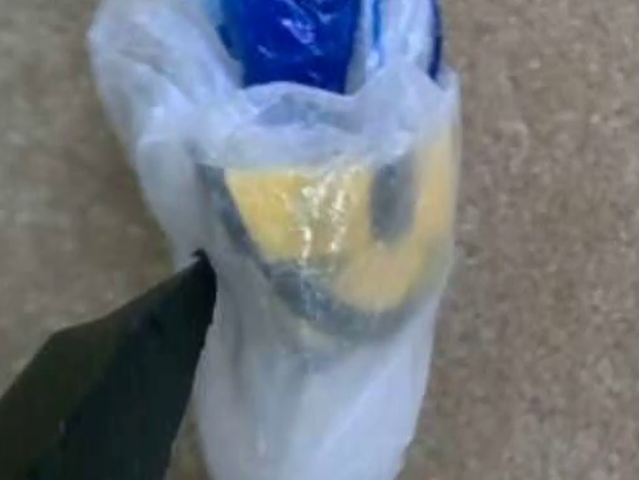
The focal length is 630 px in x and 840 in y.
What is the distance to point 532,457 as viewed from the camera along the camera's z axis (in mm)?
153

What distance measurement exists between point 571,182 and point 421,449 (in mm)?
71

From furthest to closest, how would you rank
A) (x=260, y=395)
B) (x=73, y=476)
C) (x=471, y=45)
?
(x=471, y=45) → (x=260, y=395) → (x=73, y=476)

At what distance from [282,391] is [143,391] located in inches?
1.11

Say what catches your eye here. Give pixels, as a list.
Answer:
- bagged litter [301, 205]

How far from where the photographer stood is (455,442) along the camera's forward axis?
0.151 meters

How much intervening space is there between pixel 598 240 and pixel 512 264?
1.08 inches

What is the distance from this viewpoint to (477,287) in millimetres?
160

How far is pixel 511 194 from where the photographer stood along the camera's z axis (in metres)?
0.166

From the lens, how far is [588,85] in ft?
0.570

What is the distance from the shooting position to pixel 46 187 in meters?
0.157

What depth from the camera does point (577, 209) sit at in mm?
167

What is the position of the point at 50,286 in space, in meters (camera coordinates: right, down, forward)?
(-0.059, 0.008, 0.153)

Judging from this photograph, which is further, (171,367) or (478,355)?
(478,355)

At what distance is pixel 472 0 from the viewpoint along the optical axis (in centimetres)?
17.4

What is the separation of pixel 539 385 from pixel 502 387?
0.035 ft

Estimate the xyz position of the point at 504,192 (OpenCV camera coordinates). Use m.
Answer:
(0.050, -0.010, 0.166)

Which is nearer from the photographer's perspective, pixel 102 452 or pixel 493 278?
pixel 102 452
